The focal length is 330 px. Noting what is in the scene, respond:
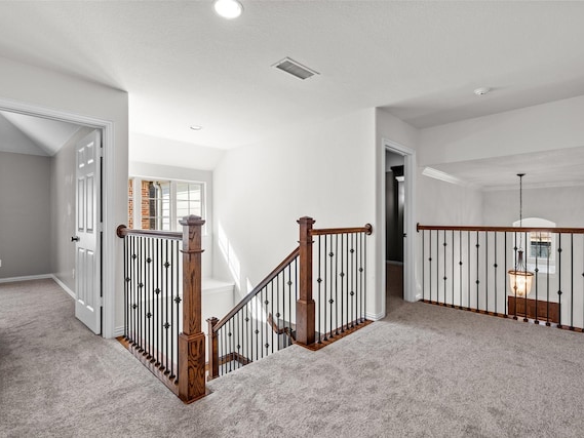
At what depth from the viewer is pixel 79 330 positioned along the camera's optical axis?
3.21 metres

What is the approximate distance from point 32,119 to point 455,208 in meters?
6.90

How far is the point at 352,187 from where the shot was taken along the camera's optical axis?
402cm

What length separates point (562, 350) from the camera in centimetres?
282

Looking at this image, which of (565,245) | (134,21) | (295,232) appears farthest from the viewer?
(565,245)

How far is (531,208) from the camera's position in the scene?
23.7ft

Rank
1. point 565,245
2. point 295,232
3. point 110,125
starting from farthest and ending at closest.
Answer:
point 565,245 > point 295,232 > point 110,125

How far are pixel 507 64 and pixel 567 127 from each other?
4.54 feet

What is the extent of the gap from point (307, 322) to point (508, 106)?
3.21m

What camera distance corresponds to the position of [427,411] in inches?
77.8

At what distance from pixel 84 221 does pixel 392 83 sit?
3.42 metres

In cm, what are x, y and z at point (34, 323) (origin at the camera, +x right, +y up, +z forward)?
(-264, -107, 339)

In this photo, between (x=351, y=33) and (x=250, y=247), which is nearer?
(x=351, y=33)

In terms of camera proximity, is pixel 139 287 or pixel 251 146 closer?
pixel 139 287

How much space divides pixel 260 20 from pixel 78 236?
300 centimetres

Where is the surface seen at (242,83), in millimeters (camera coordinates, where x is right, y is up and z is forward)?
(-463, 1274, 3098)

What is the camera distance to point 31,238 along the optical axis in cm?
568

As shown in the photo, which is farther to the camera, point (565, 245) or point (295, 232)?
point (565, 245)

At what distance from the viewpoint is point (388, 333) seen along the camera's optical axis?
3.27m

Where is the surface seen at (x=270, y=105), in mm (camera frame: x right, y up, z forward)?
(-241, 1279, 3698)

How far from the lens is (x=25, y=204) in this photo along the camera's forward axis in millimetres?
5637

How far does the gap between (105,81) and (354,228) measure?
2.87 meters

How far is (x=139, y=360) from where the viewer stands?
8.61 ft
